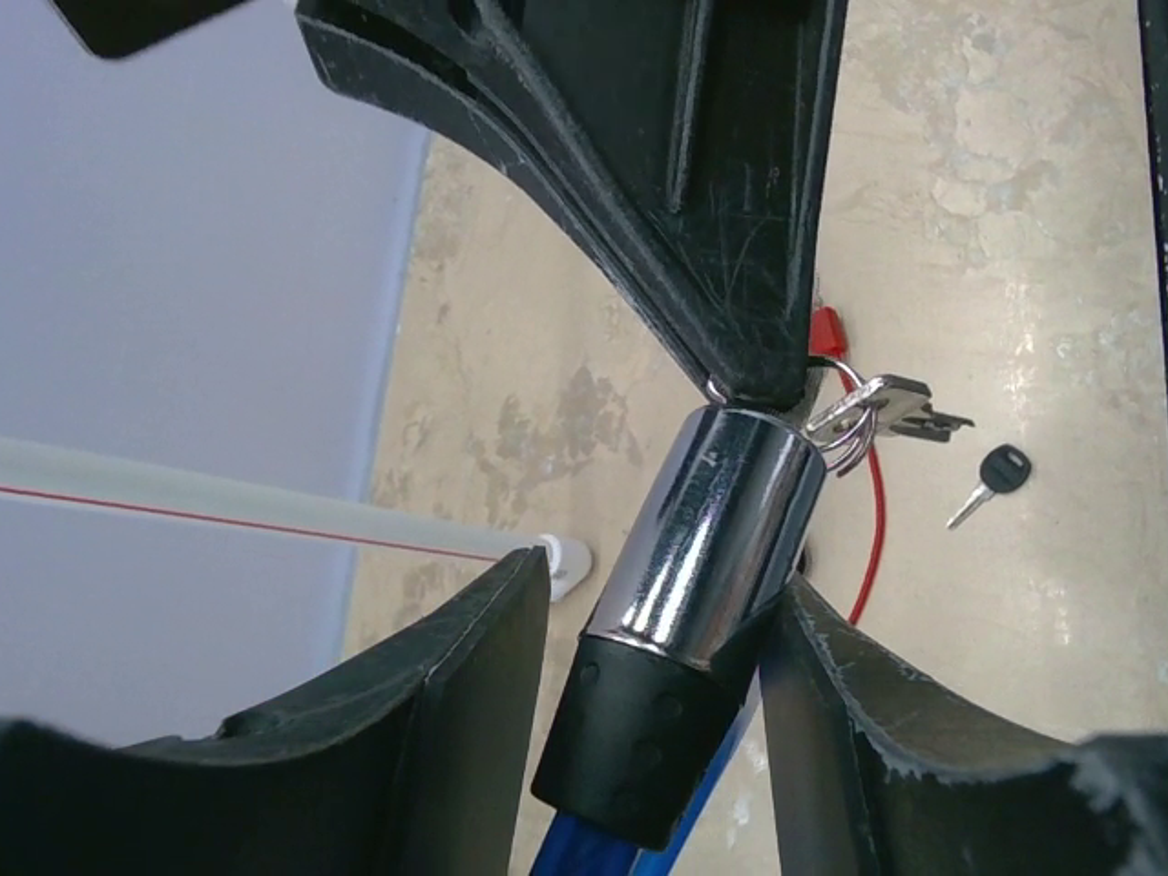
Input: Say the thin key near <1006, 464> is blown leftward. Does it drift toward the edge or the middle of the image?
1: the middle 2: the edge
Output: 1: the middle
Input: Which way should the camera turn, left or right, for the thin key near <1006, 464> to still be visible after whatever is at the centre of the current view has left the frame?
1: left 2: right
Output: 2: right
